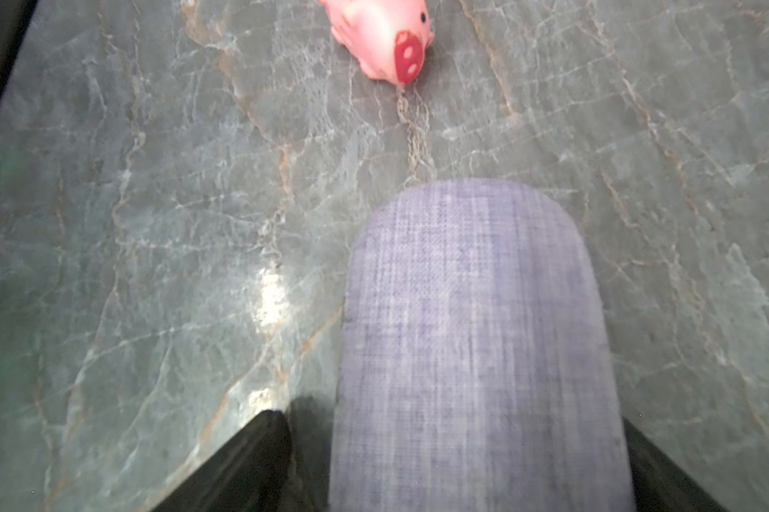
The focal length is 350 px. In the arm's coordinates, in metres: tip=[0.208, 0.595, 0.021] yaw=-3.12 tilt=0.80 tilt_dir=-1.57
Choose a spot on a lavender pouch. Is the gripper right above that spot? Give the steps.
Lavender pouch: at (476, 327)
Spot straight below the gripper: (431, 423)
Gap right in the picture ≈ 0.009 m
Gap up in the picture ≈ 0.022 m
Picture right, in the arm's axes = (cos(yaw), sin(yaw)) = (cos(-3.12), sin(-3.12)) = (-1.000, -0.022)
Picture up, in the arm's axes = (-sin(yaw), cos(yaw)) = (0.022, -1.000)
Move = gap right × picture right + gap up × picture up = 0.009 × (-1.000, -0.022) + 0.022 × (0.022, -1.000) = (-0.009, -0.022) m
Goal = tip + move = (0.208, 0.595) + (-0.009, -0.022) = (0.199, 0.573) m
Distance to move = √((-0.009)² + (-0.022)²) = 0.024 m
Lined up (within 0.02 m)? 0.024 ≥ 0.02, so no
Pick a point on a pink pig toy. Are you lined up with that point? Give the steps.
Pink pig toy: at (374, 12)
Spot straight below the gripper: (431, 423)
Gap right in the picture ≈ -0.017 m
Gap up in the picture ≈ 0.110 m
Picture right, in the arm's axes = (cos(yaw), sin(yaw)) = (cos(-3.12), sin(-3.12)) = (-1.000, -0.022)
Picture up, in the arm's axes = (-sin(yaw), cos(yaw)) = (0.022, -1.000)
Move = gap right × picture right + gap up × picture up = -0.017 × (-1.000, -0.022) + 0.110 × (0.022, -1.000) = (0.019, -0.110) m
Goal = tip + move = (0.208, 0.595) + (0.019, -0.110) = (0.227, 0.485) m
Distance to move = √(0.019² + (-0.110)²) = 0.112 m
Lined up (within 0.02 m)? 0.112 ≥ 0.02, so no
